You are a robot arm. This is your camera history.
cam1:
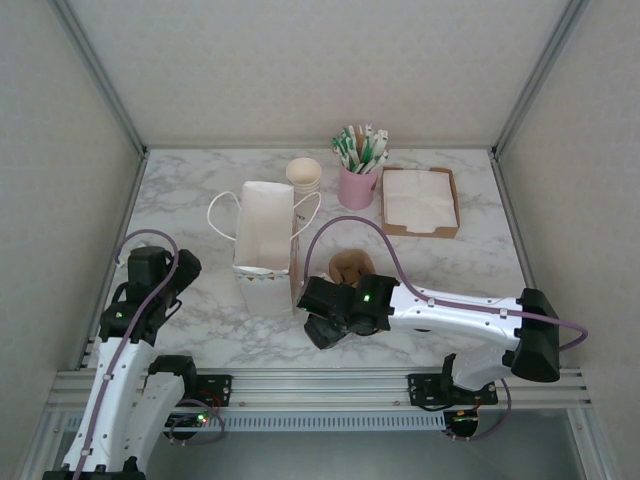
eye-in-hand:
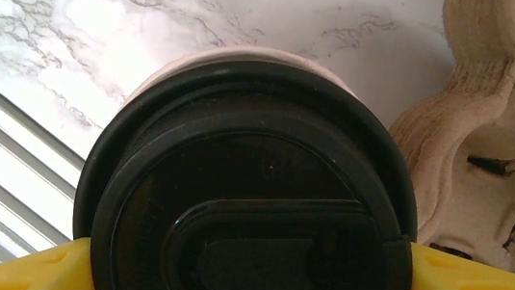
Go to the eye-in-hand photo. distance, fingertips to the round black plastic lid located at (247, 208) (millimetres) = 20
